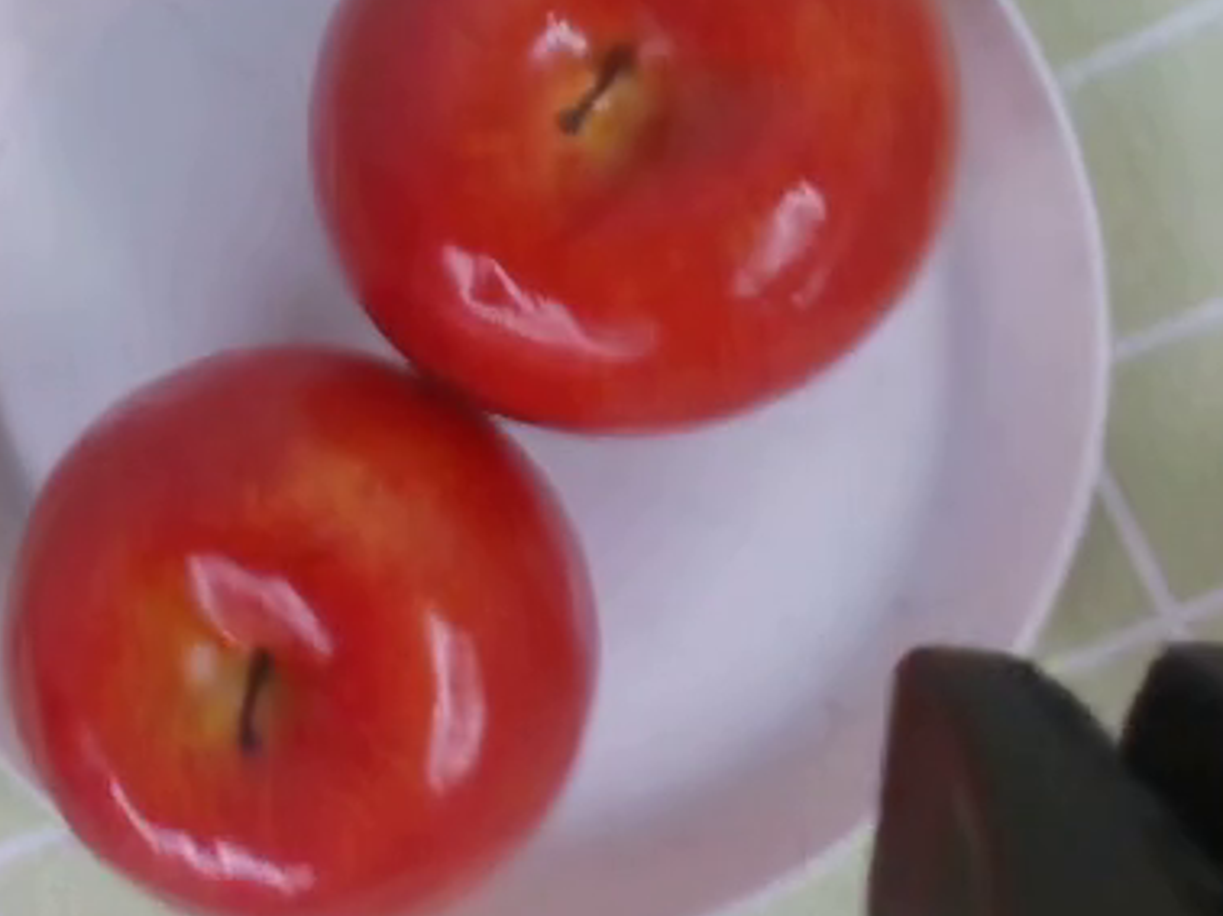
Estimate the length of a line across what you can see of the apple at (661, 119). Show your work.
True size ≈ 7.8 cm
Endpoints: (315, 119), (956, 119)
Size in pixels = 956 - 315 = 641 px
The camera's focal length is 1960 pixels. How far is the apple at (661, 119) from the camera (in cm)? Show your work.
Distance = focal length * true size / size in pixels = 1960 * 7.8 / 641 = 23.9 cm
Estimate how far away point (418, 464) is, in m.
0.246
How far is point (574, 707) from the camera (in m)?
0.263
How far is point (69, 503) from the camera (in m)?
0.253
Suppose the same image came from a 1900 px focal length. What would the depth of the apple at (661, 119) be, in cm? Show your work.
Distance = focal length * true size / size in pixels = 1900 * 7.8 / 641 = 23.1 cm
